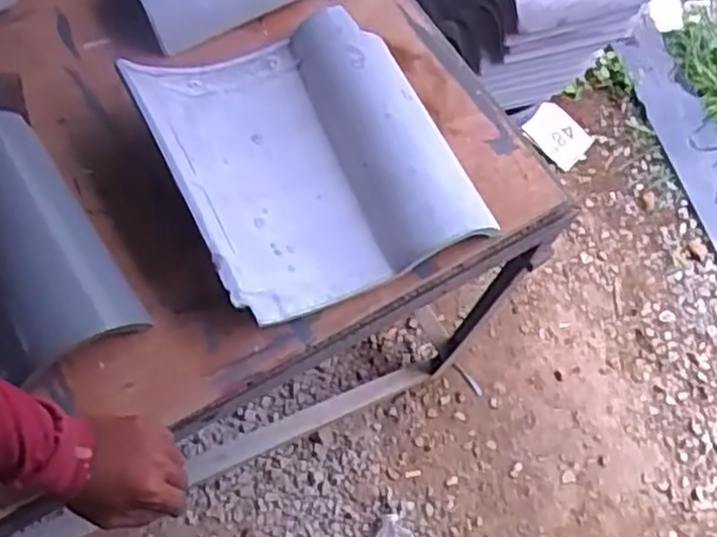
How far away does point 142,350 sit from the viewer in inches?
29.42

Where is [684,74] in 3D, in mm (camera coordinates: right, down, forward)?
(859, -513, 1980)

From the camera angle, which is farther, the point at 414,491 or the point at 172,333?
the point at 414,491

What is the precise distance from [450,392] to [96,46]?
100.7cm

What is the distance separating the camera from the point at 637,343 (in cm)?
168.2

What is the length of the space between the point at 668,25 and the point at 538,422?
3.997 ft

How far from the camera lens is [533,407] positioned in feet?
5.186

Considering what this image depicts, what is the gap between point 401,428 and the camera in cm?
153.8

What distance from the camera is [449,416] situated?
1558mm

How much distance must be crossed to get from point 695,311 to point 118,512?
143.7 centimetres

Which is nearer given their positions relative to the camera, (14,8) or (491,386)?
(14,8)

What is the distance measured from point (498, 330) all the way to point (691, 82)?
0.915m

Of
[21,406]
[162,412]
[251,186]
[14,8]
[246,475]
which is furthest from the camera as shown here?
[246,475]

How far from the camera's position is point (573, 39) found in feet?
4.191

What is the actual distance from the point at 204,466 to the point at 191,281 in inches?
18.02

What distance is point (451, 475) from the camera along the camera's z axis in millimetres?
1511

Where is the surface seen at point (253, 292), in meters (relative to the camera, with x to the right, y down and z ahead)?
(-0.104, 0.024, 0.749)

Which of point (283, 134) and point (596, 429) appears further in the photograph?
point (596, 429)

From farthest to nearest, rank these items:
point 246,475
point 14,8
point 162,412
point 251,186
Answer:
point 246,475 > point 14,8 > point 251,186 > point 162,412

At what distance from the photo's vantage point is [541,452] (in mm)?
1540

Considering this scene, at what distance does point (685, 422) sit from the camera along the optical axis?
1597 millimetres

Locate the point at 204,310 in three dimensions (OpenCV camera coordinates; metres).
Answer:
(-0.160, 0.043, 0.779)

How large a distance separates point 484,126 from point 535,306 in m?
0.851
